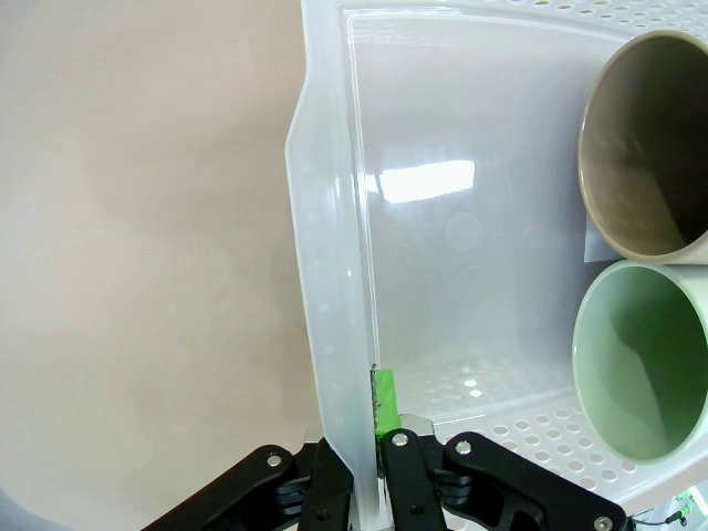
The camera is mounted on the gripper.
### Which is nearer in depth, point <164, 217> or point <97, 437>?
Point <164, 217>.

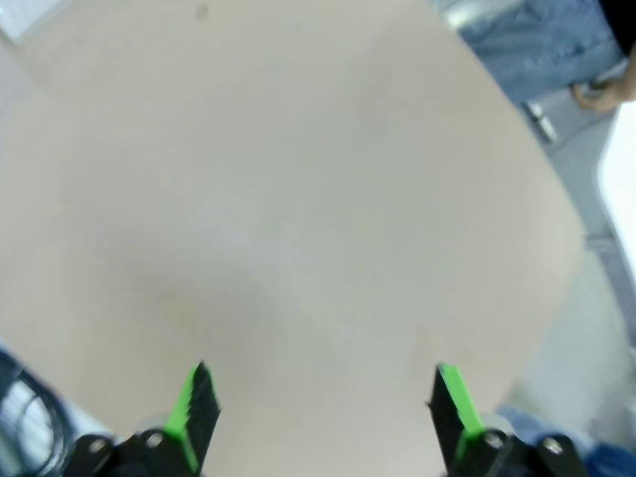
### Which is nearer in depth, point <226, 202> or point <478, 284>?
Point <226, 202>.

